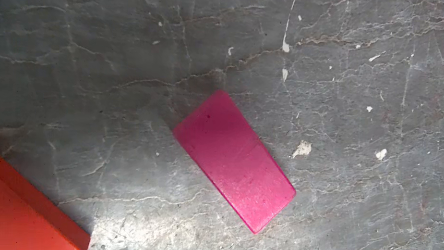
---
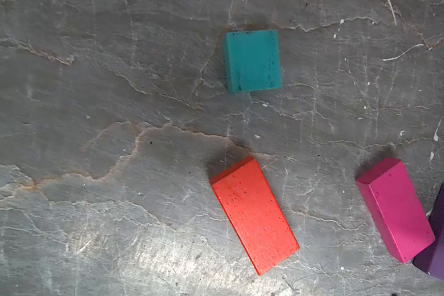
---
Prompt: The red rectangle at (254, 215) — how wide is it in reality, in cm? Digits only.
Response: 3

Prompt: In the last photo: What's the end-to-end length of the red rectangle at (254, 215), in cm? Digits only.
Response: 6

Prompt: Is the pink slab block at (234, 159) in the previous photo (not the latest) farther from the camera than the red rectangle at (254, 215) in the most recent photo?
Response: no

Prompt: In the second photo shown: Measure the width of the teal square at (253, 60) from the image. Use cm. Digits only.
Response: 3

